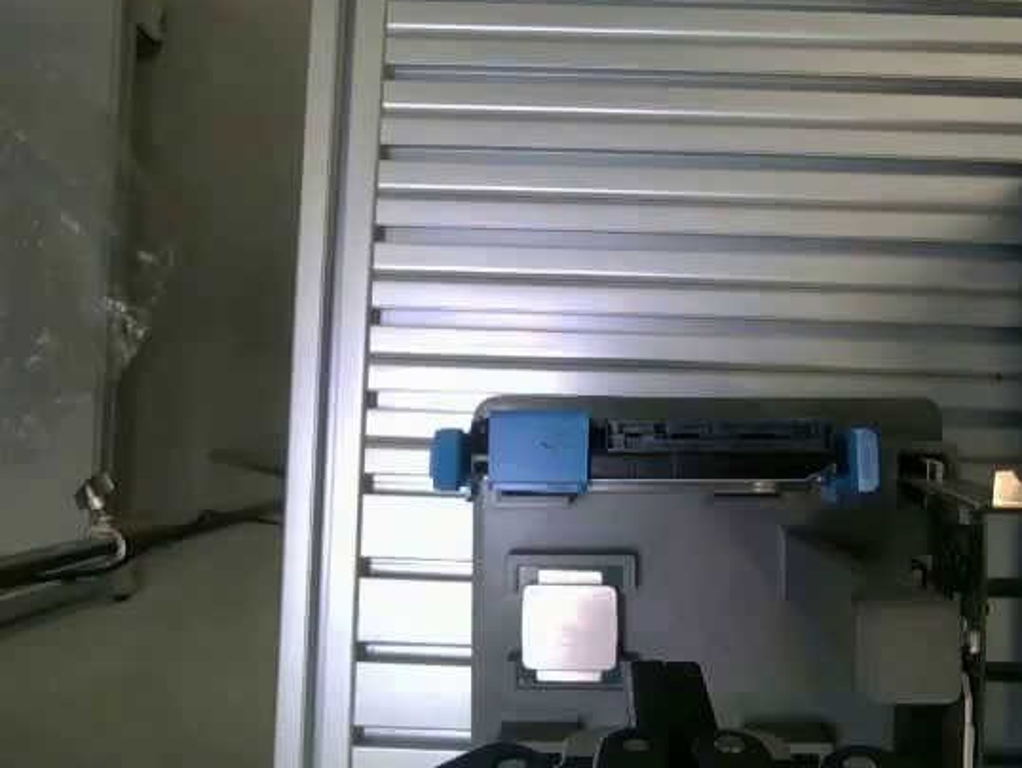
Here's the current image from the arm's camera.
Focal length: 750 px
- Find the true width of the small square silver CPU chip near (567, 630). A rough figure will do.
- ~4 centimetres
